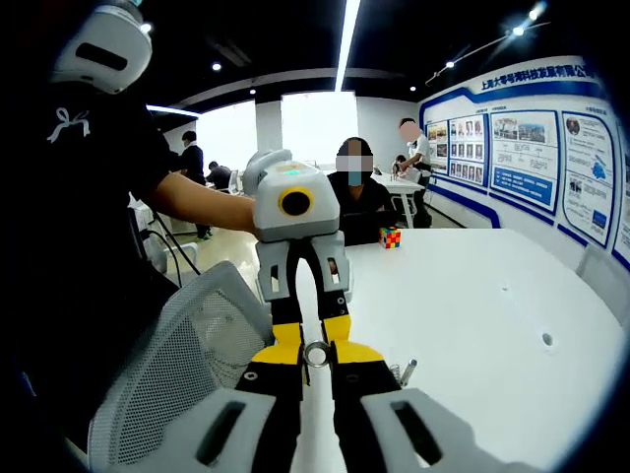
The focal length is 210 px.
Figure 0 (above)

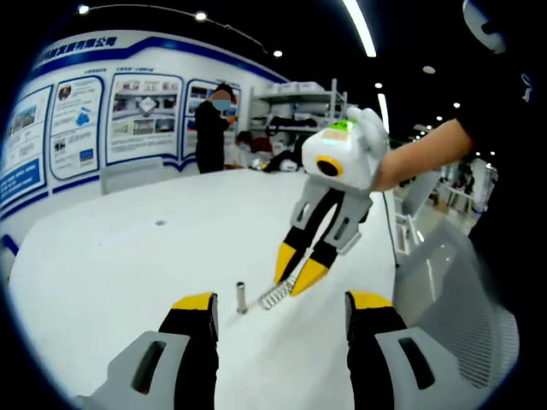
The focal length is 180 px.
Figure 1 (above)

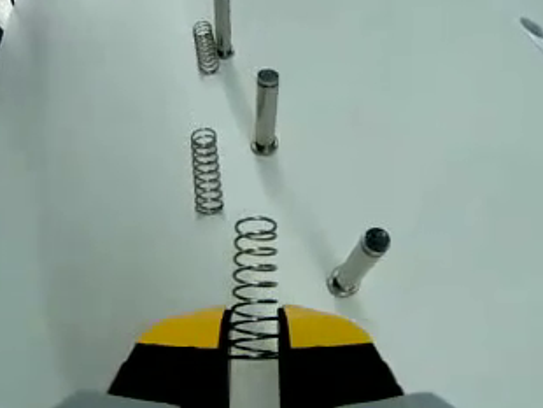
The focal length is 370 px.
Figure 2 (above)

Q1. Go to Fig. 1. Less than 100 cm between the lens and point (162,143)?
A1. No.

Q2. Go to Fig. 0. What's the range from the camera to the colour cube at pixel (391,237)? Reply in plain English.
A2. I'd estimate 66.5 cm.

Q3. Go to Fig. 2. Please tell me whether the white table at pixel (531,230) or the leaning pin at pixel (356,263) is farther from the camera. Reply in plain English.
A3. The farther one is the white table.

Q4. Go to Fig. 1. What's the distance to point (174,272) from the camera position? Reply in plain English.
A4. That's 29.1 cm.

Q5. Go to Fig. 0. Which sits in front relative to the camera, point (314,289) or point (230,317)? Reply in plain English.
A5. Point (230,317) is nearer.

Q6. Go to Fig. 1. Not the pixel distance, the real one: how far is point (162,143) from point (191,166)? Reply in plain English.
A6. Looks like 56.3 cm.

